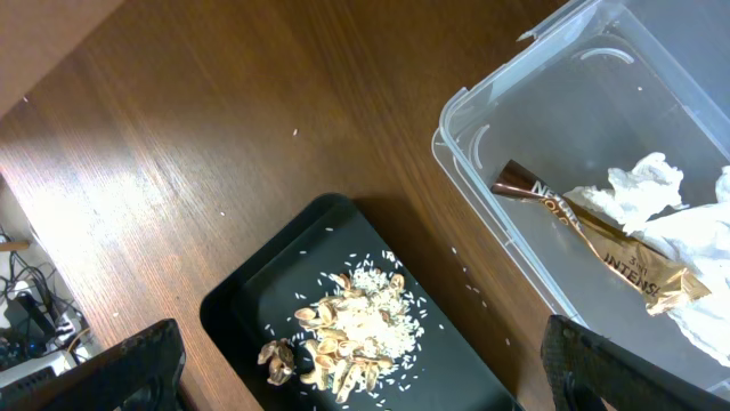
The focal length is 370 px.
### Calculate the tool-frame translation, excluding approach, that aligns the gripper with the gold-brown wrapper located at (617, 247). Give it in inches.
7.6 in right, then 3.1 in down

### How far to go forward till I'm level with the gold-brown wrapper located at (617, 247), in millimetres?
~168 mm

